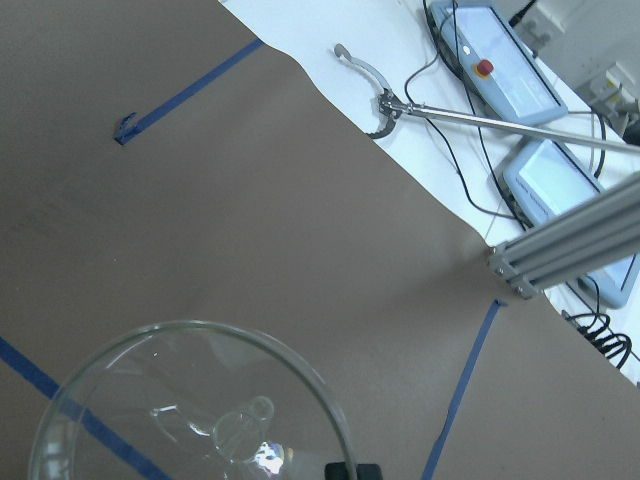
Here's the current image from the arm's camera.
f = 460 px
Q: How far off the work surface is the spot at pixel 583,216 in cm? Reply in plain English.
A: It's 12.9 centimetres up.
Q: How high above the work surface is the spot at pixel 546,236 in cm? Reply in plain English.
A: It's 8.5 centimetres up.
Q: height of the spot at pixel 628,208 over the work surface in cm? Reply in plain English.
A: It's 16.6 centimetres up.
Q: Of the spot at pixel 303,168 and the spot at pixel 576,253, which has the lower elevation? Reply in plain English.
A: It's the spot at pixel 303,168.
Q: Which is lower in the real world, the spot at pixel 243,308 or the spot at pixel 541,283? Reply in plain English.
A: The spot at pixel 243,308 is lower.
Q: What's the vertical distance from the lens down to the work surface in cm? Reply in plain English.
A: It's 37.4 centimetres up.
